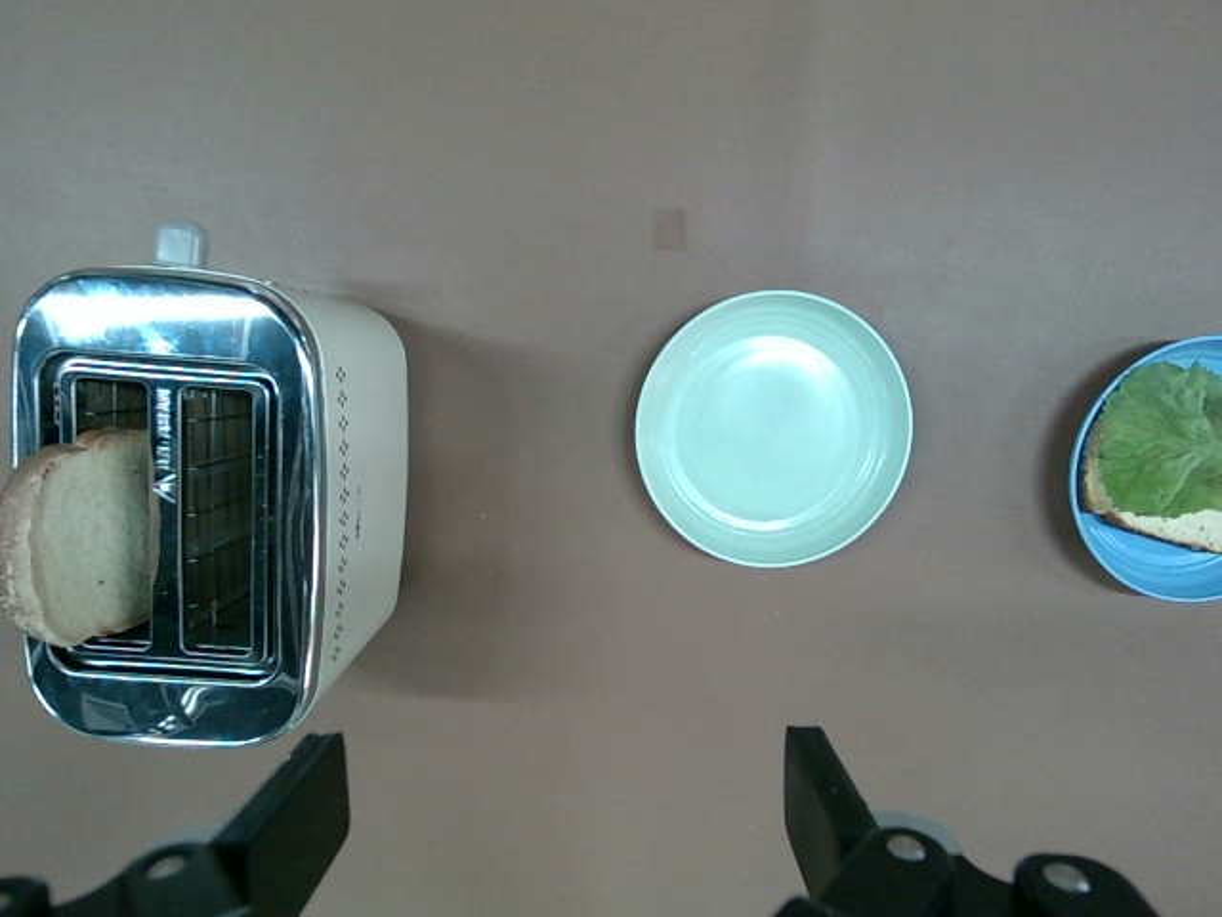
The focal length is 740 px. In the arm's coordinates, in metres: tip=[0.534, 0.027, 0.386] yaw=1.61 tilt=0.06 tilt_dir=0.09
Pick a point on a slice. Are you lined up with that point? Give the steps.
Slice: at (79, 505)
Going straight down, the gripper lands at: (601, 470)
Offset right in the picture ≈ -0.245 m
Offset up in the picture ≈ 0.019 m, after correcting for the viewing angle (in raw pixels, the point is below the landing spot)
Picture right, in the arm's axes = (cos(yaw), sin(yaw)) = (cos(1.61), sin(1.61)) = (-0.039, 0.999)
Picture up, in the arm's axes = (-sin(yaw), cos(yaw)) = (-0.999, -0.039)
Move = offset right × picture right + offset up × picture up = -0.245 × (-0.039, 0.999) + 0.019 × (-0.999, -0.039) = (-0.009, -0.245) m
New position = tip + move = (0.534, 0.027) + (-0.009, -0.245) = (0.525, -0.218) m
Length of the move = √((-0.009)² + (-0.245)²) = 0.245 m
Lined up (within 0.02 m)? 0.245 ≥ 0.02, so no
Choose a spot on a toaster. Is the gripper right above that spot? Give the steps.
Toaster: at (264, 390)
Going straight down, the gripper lands at: (601, 470)
Offset right in the picture ≈ -0.161 m
Offset up in the picture ≈ 0.071 m
Picture right, in the arm's axes = (cos(yaw), sin(yaw)) = (cos(1.61), sin(1.61)) = (-0.039, 0.999)
Picture up, in the arm's axes = (-sin(yaw), cos(yaw)) = (-0.999, -0.039)
Move = offset right × picture right + offset up × picture up = -0.161 × (-0.039, 0.999) + 0.071 × (-0.999, -0.039) = (-0.065, -0.164) m
New position = tip + move = (0.534, 0.027) + (-0.065, -0.164) = (0.469, -0.137) m
Length of the move = √((-0.065)² + (-0.164)²) = 0.176 m
Lined up (within 0.02 m)? 0.176 ≥ 0.02, so no
